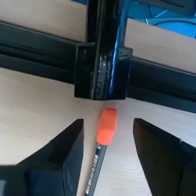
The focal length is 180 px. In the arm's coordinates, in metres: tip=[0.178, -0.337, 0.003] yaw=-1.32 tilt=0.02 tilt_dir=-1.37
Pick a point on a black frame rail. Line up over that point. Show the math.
Black frame rail: pixel (97, 49)
Going straight down, the gripper lands at: (108, 125)
Offset right in the image ~ -0.008 m
Offset up in the image ~ 0.050 m
Image right, in the arm's axes = (cos(yaw), sin(yaw)) = (cos(-1.32), sin(-1.32)) = (0.248, -0.969)
Image up, in the arm's axes = (-sin(yaw), cos(yaw)) = (0.969, 0.248)
Move = offset right * image right + offset up * image up = -0.008 * (0.248, -0.969) + 0.050 * (0.969, 0.248) = (0.046, 0.020) m
Goal = tip + move = (0.178, -0.337) + (0.046, 0.020) = (0.224, -0.317) m
Length of the move = sqrt(0.046**2 + 0.020**2) = 0.050 m
Lined up before the move (within 0.02 m)? 0.050 >= 0.02, so no
